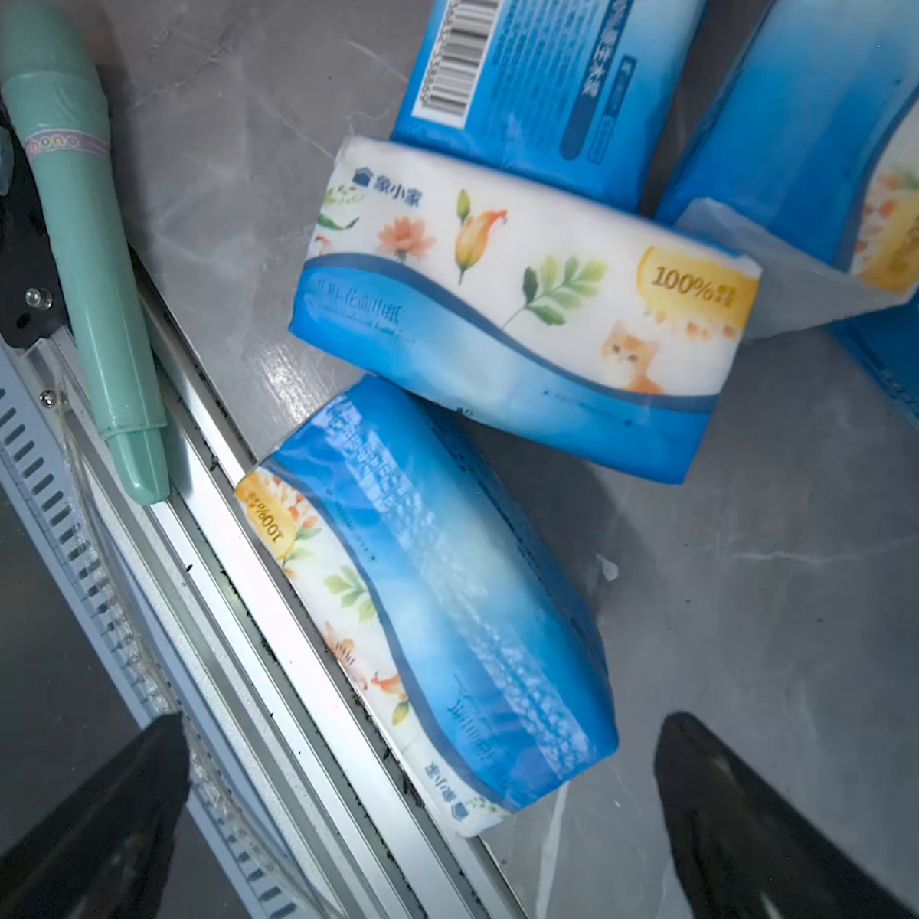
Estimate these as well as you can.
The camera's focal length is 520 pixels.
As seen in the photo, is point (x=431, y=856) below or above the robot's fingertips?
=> Below
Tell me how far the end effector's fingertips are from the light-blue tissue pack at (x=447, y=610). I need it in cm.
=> 6.6 centimetres
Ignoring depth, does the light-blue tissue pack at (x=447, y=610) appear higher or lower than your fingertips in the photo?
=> Higher
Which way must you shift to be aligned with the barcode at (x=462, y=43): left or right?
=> Right
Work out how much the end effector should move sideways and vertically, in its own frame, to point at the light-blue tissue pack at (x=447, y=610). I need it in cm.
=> 0.6 centimetres right, then 2.6 centimetres down
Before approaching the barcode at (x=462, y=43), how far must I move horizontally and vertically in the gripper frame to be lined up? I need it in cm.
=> 1.1 centimetres right, then 12.5 centimetres up
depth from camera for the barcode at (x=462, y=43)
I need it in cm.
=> 17.2 centimetres
